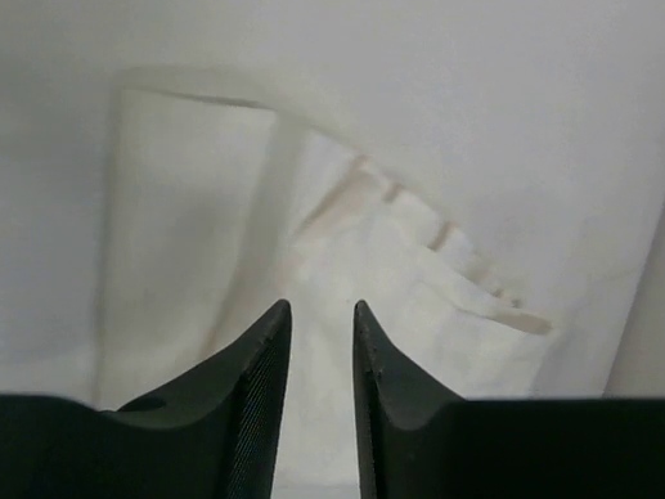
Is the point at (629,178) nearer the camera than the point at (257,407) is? no
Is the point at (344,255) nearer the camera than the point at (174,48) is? no
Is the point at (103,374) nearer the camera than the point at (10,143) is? no
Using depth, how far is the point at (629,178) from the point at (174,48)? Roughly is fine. 23 inches
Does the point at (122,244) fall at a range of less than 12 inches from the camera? yes
